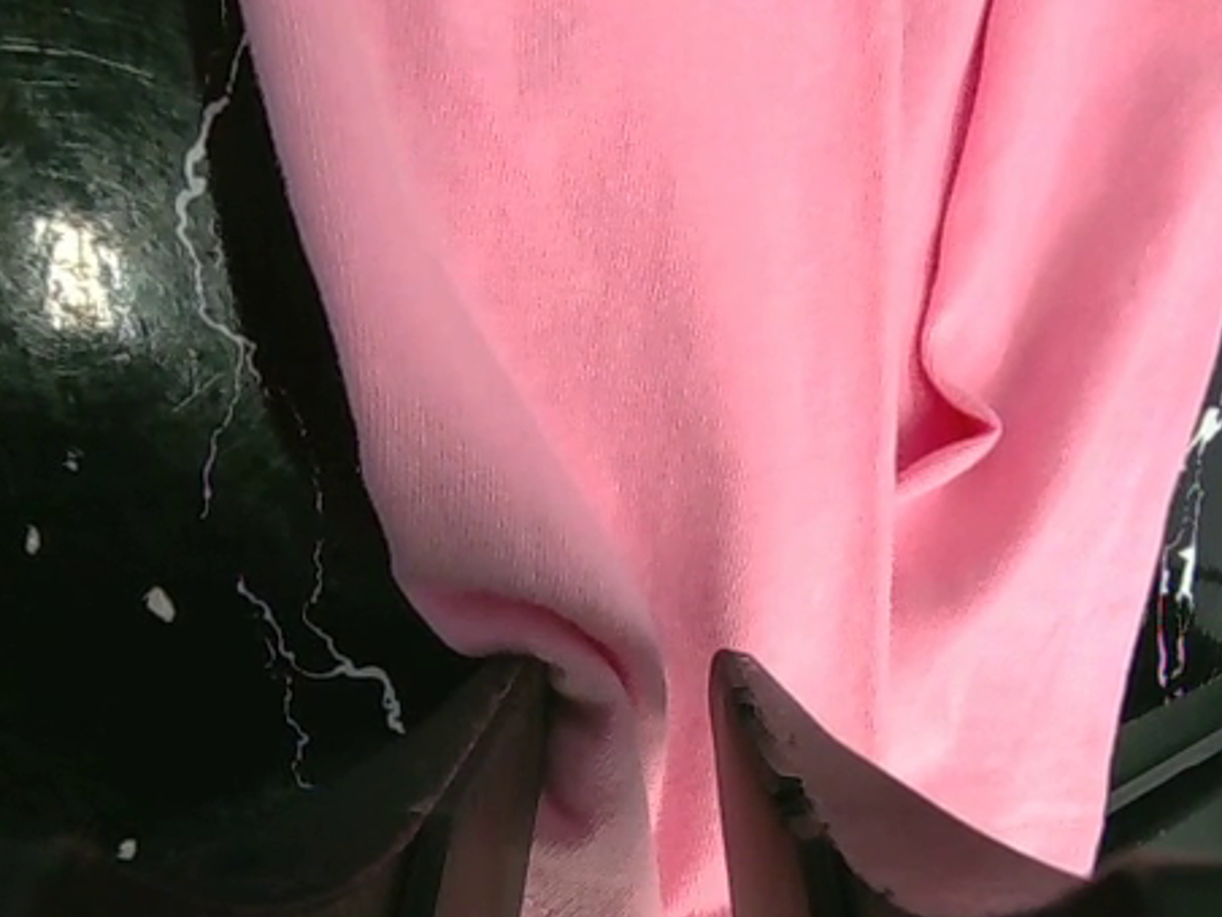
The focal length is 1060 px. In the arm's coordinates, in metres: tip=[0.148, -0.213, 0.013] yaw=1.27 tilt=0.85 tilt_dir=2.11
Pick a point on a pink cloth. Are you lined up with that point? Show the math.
Pink cloth: pixel (774, 239)
Going straight down, the gripper lands at: (617, 684)
Offset right in the picture ~ 0.029 m
Offset up in the picture ~ 0.060 m
Picture right, in the arm's axes = (cos(yaw), sin(yaw)) = (cos(1.27), sin(1.27)) = (0.296, 0.955)
Picture up, in the arm's axes = (-sin(yaw), cos(yaw)) = (-0.955, 0.296)
Move = offset right * picture right + offset up * picture up = 0.029 * (0.296, 0.955) + 0.060 * (-0.955, 0.296) = (-0.049, 0.045) m
Target = tip + move = (0.148, -0.213) + (-0.049, 0.045) = (0.099, -0.168) m
Distance to move = sqrt((-0.049)**2 + 0.045**2) = 0.067 m
Lined up (within 0.02 m)? 0.067 >= 0.02, so no
